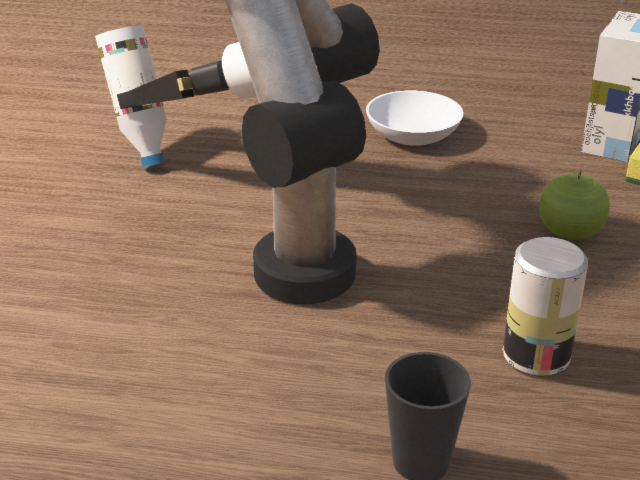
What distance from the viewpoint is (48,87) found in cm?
150.9

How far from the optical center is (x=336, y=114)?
3.169 ft

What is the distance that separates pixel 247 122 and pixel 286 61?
75 mm

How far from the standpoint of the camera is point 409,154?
4.357 feet

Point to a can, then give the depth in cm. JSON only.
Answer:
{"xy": [544, 305], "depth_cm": 89.8}

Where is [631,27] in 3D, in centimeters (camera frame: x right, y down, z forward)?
(40.0, -27.3, 126.5)

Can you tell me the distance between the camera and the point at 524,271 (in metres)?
0.90

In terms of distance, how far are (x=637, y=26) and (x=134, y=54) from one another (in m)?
0.64

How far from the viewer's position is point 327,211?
1018 mm

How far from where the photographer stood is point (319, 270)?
3.399ft

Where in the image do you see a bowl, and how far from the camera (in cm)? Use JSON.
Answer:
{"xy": [414, 116], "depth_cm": 140.7}

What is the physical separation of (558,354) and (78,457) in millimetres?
449

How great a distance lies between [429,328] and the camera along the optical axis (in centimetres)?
101.0

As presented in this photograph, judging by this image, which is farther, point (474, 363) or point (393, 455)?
point (474, 363)

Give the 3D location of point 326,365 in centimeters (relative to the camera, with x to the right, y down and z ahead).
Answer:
(0.6, 12.2, 96.1)

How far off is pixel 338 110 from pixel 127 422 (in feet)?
1.18

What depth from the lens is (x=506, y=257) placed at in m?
1.12

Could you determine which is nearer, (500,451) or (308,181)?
(500,451)

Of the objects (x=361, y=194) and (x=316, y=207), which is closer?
(x=316, y=207)
